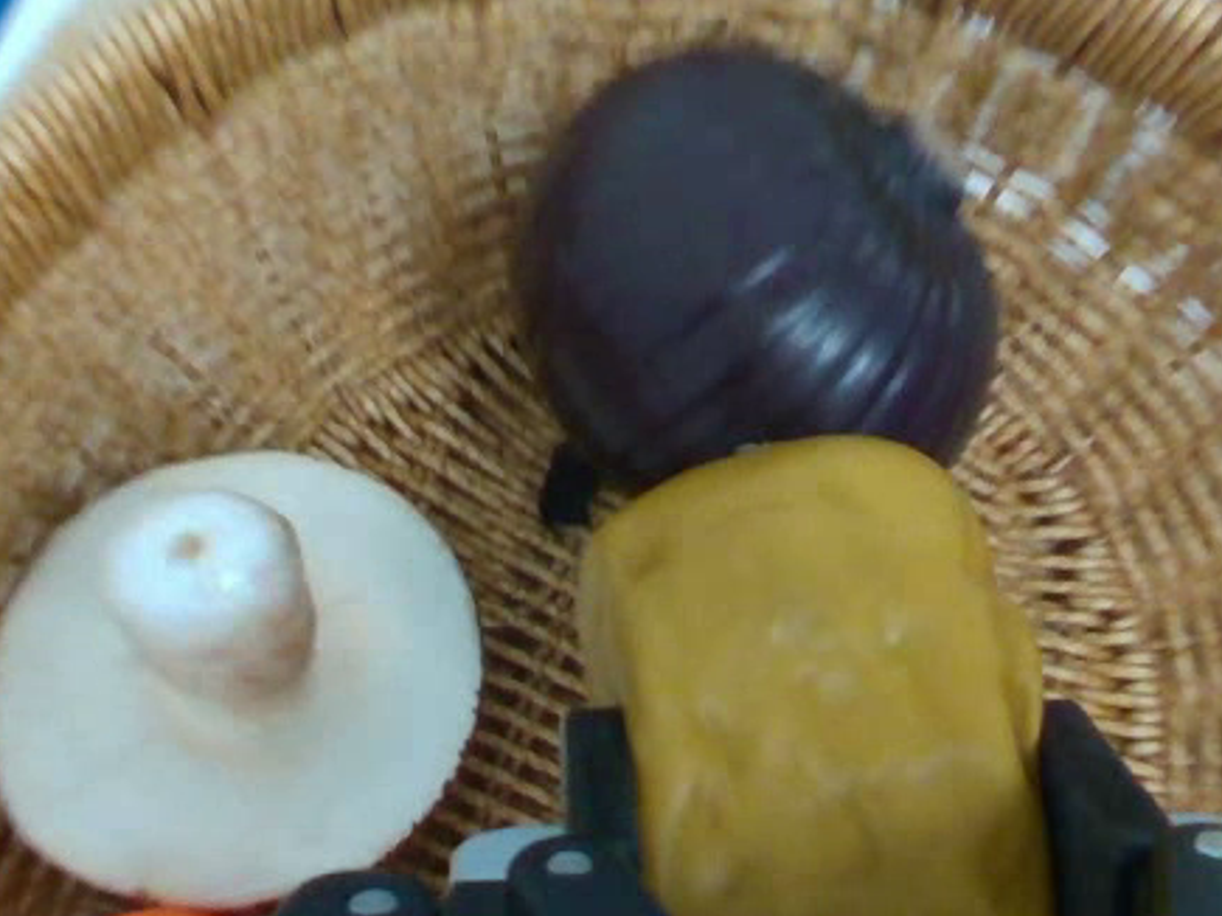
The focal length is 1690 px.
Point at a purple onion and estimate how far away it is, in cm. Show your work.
Location: (759, 251)
Endpoints: (517, 281), (976, 243)
Size in pixels = √((976 − 517)² + (281 − 243)²) = 461 px
Actual size ≈ 7.0 cm
Depth = focal length × actual size / size in pixels = 1690 × 7.0 / 461 = 25.7 cm
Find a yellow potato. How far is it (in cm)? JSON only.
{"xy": [830, 746], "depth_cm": 17.9}
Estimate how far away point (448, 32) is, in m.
0.285
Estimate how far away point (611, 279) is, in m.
0.248
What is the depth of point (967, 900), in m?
0.175
